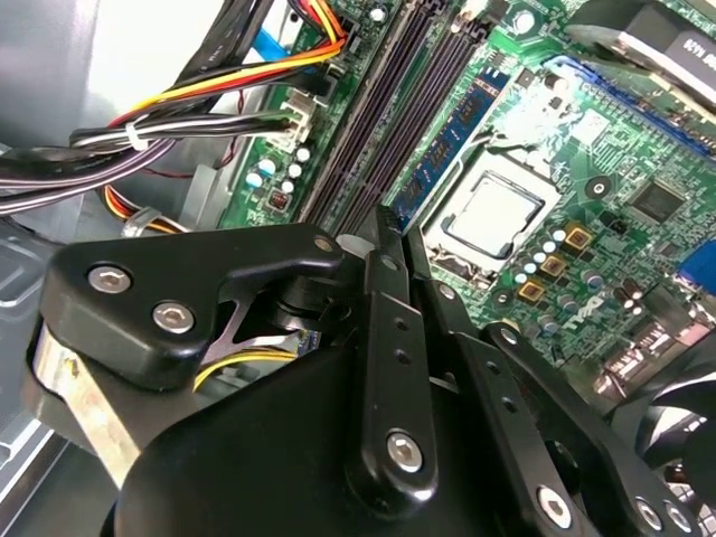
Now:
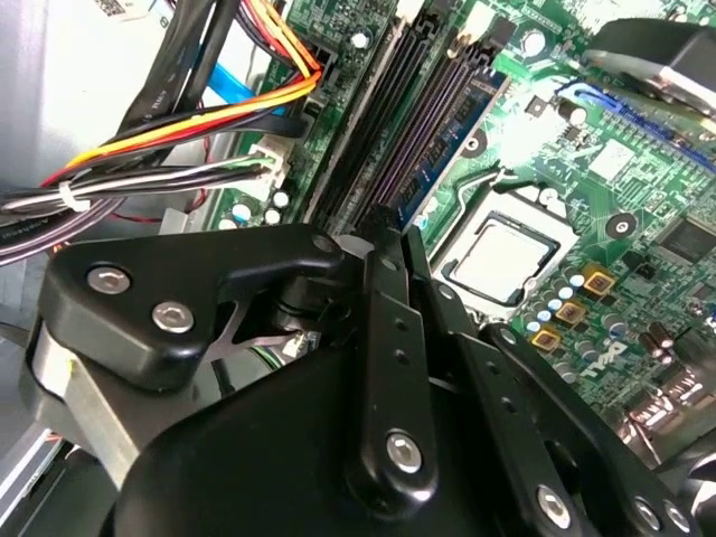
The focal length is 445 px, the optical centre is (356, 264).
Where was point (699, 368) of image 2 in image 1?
[666, 319]
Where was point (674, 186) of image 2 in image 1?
[643, 152]
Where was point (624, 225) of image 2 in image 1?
[601, 186]
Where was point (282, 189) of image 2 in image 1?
[305, 145]
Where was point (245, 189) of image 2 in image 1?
[274, 141]
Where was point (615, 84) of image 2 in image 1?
[591, 56]
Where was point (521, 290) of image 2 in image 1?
[511, 244]
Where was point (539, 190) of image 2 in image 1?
[527, 153]
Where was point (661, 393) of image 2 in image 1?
[633, 345]
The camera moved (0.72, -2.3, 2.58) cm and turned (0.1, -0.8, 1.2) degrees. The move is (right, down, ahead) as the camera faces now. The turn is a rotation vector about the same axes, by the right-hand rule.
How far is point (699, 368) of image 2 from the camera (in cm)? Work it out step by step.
In image 1: (666, 319)
Lens distortion: small
Without the rotation = (666, 319) rotated by (-0.1, 0.8, -1.2) degrees = (676, 314)
Parallax in y = 314 - 368 = -54 px
Pixels from centre = 314 - 264 = 50 px
Depth = (focal length × move down - pixels from centre × move ahead) / parallax = (445 × (-2.3) - 50 × 2.58) / (-54) = (-1023.5 - 129) / (-54) = -1152.5 / (-54) = 21.3 cm
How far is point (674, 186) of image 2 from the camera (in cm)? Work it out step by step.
In image 1: (643, 152)
Lens distortion: small
Without the rotation = (643, 152) rotated by (-0.1, 0.8, -1.2) degrees = (649, 146)
Parallax in y = 146 - 186 = -40 px
Pixels from centre = 146 - 264 = -118 px
Depth = (focal length × move down - pixels from centre × move ahead) / parallax = (445 × (-2.3) - (-118) × 2.58) / (-40) = (-1023.5 - (-304.44)) / (-40) = -719.06 / (-40) = 18.0 cm
